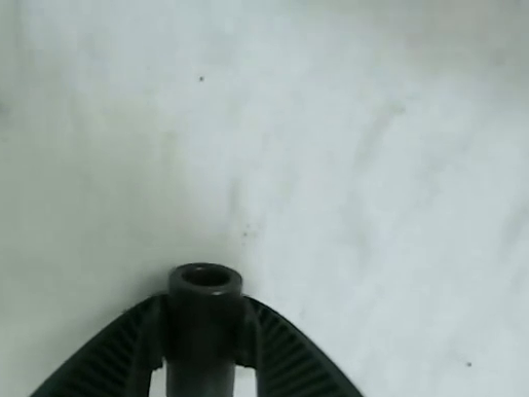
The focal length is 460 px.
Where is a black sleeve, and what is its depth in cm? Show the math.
Pixel: (203, 340)
Edge pixels: (161, 332), (241, 345)
Apparent size = sqrt((241 - 161)^2 + (345 - 332)^2) = 81 px
Physical size ≈ 2.1 cm
Depth = focal length * physical size / apparent size = 460 * 2.1 / 81 = 11.9 cm
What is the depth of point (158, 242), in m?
0.127
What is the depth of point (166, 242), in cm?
12.7
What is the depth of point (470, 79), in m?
0.125
